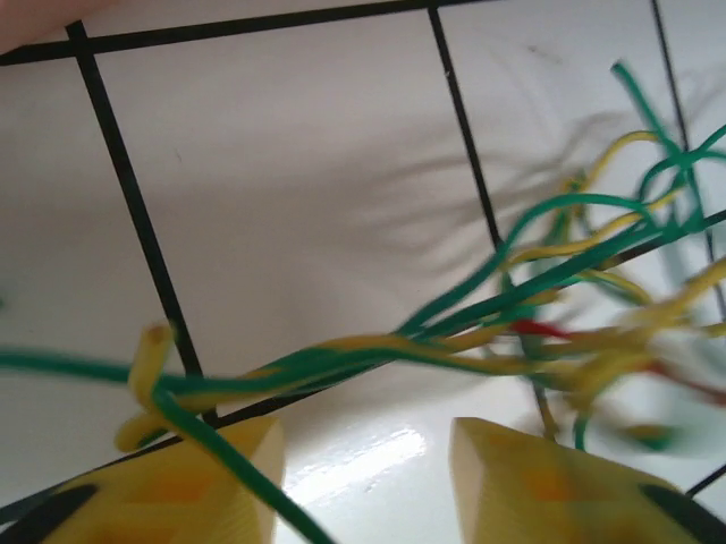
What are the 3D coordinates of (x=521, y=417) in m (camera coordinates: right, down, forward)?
(0.054, 0.048, 0.150)

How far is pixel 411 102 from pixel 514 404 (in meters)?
0.103

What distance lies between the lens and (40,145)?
0.104 meters

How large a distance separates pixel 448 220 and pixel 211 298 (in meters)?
0.075

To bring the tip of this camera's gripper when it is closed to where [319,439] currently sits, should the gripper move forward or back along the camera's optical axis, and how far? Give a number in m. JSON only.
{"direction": "forward", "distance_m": 0.033}

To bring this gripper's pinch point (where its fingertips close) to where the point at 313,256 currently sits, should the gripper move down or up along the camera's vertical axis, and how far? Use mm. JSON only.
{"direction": "up", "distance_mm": 39}

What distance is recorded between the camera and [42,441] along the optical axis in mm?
104

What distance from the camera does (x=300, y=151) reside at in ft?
0.411

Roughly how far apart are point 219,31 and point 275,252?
60 mm

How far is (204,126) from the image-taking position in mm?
117

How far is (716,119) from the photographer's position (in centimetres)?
18.4

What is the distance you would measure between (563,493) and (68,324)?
0.110 meters

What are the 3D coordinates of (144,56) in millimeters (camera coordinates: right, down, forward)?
(-55, -55, 112)

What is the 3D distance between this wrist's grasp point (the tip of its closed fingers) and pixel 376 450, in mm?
43

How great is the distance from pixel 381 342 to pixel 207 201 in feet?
0.203

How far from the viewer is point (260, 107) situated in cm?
12.2

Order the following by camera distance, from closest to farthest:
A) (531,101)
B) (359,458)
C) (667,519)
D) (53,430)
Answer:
(667,519)
(53,430)
(359,458)
(531,101)

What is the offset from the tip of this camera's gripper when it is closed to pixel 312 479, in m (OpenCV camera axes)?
(-0.015, 0.024, 0.032)

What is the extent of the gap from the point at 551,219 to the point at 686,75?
0.093 meters

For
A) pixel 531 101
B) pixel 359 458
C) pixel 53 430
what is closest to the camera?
pixel 53 430

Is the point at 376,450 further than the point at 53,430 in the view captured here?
Yes

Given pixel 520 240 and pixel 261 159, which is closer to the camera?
pixel 261 159

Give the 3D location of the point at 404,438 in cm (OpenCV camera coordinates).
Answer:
(1.3, 4.9, 13.5)

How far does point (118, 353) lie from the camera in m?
0.110

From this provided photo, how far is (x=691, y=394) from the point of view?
178 millimetres

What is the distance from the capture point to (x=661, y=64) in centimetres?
17.4

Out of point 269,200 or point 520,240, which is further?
point 520,240
